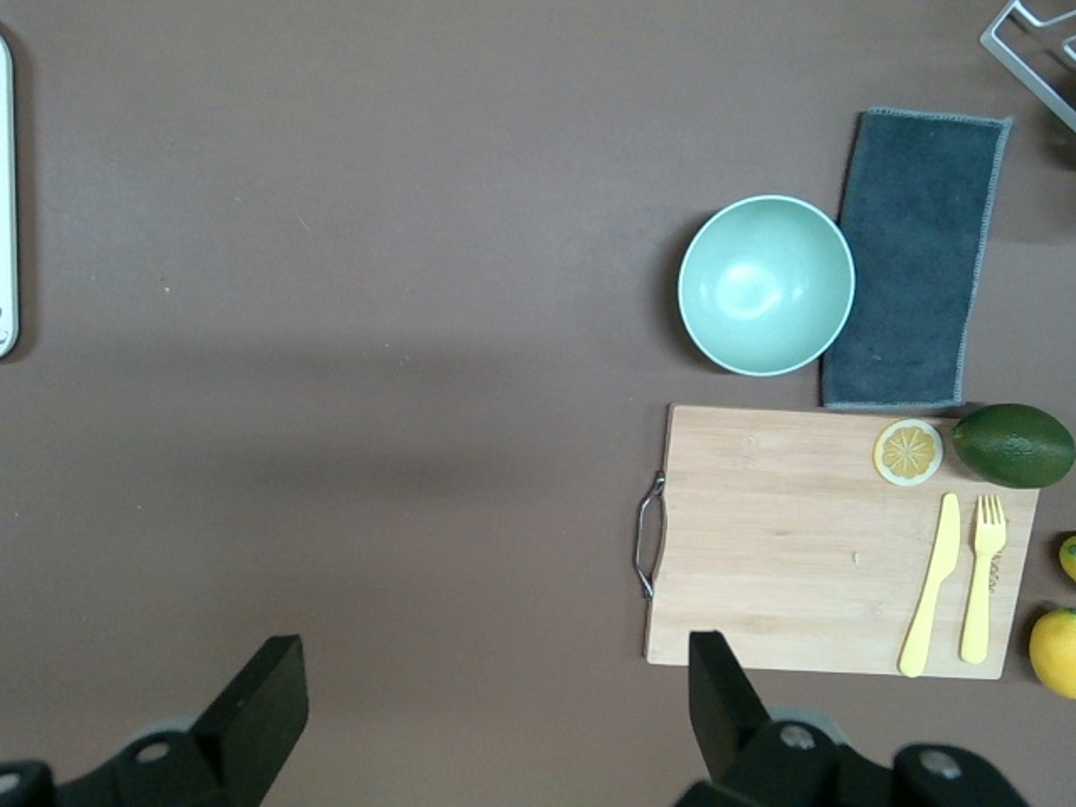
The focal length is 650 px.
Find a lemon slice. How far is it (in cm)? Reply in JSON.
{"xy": [910, 449], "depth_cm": 54.7}
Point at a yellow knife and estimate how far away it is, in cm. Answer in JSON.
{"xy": [947, 542], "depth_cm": 56.4}
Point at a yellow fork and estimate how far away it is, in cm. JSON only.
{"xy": [987, 513], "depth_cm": 55.7}
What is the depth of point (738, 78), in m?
0.51
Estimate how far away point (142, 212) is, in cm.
51.7
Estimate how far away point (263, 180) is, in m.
0.51
